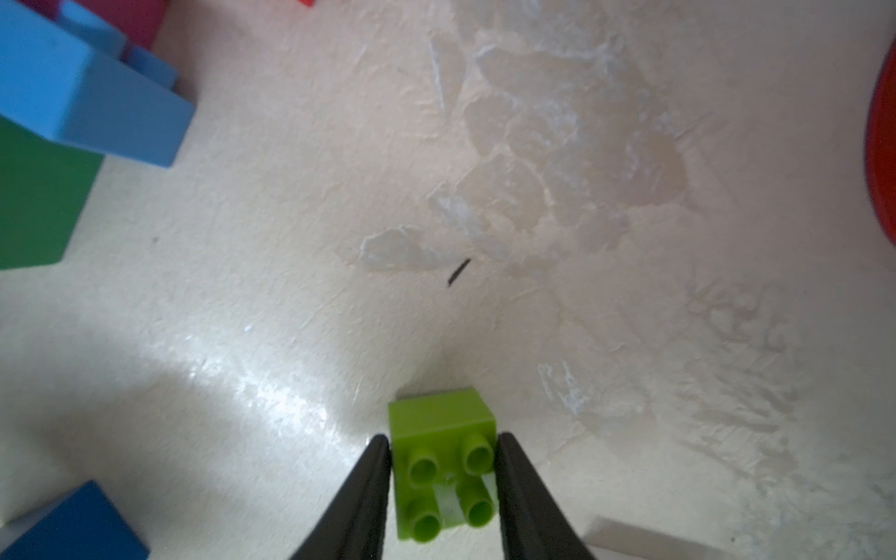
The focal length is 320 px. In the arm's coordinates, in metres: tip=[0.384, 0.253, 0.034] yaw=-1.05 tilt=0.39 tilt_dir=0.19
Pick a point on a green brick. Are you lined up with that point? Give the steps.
Green brick: pixel (440, 426)
Going straight down, the gripper lands at: (445, 456)
Offset right in the image ≈ -0.002 m
Offset up in the image ≈ 0.011 m
Image right, in the arm's axes = (cos(yaw), sin(yaw)) = (cos(-1.05), sin(-1.05)) = (0.498, -0.867)
Image up, in the arm's axes = (-sin(yaw), cos(yaw)) = (0.867, 0.498)
Move = offset right × image right + offset up × image up = -0.002 × (0.498, -0.867) + 0.011 × (0.867, 0.498) = (0.009, 0.007) m
New position = tip + move = (0.384, 0.253) + (0.009, 0.007) = (0.393, 0.260) m
Length of the move = √(0.009² + 0.007²) = 0.011 m
Lined up (within 0.02 m)? 0.011 < 0.02, so yes
